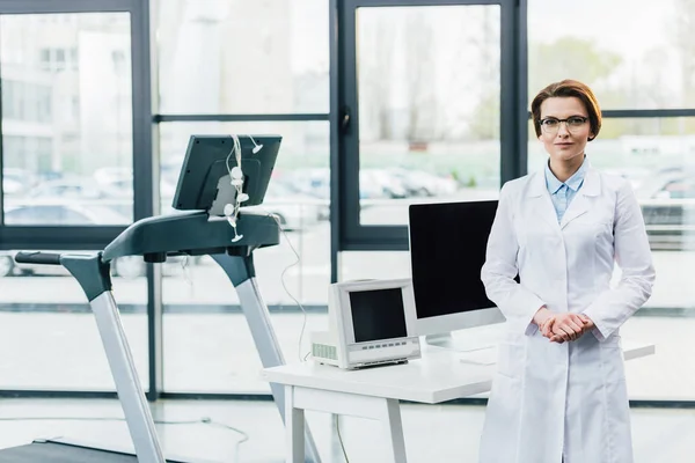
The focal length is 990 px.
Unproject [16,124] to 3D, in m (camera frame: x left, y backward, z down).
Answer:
(1.67, -5.00, -0.54)

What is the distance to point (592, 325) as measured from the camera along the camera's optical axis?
7.60ft

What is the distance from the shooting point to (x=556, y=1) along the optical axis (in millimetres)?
4641

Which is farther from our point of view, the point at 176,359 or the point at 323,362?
the point at 176,359

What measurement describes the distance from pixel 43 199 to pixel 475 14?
234cm

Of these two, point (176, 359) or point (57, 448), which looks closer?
point (57, 448)

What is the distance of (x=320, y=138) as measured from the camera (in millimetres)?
4809

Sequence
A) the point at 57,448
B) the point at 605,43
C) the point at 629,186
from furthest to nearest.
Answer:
the point at 605,43, the point at 57,448, the point at 629,186

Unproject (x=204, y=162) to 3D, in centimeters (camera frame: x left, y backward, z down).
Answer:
(45, -311, -22)

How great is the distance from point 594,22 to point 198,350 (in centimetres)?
251

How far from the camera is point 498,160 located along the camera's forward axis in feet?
15.6

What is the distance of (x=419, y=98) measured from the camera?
479 cm

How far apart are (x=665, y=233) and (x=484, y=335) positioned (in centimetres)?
183

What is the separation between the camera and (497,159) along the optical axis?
15.6ft

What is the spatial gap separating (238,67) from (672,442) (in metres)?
2.63

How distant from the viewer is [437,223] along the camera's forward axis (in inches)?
121

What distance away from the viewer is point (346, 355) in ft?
8.39

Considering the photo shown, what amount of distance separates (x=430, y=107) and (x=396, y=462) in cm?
265

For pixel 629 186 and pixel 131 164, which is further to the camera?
pixel 131 164

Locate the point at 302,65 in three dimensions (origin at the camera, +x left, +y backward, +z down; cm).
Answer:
(22, -482, -81)

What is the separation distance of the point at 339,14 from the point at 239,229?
180 centimetres

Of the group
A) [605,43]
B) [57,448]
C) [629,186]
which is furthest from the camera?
[605,43]

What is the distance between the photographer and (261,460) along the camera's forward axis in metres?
3.89
